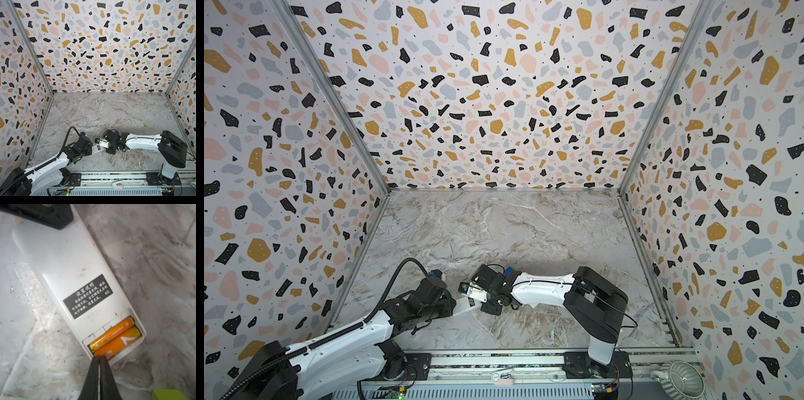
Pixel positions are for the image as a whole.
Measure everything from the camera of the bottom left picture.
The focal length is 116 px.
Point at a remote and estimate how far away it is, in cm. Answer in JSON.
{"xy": [62, 265], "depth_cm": 8.8}
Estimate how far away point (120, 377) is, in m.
0.115
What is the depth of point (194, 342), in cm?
12.2
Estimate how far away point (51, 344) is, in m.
0.107
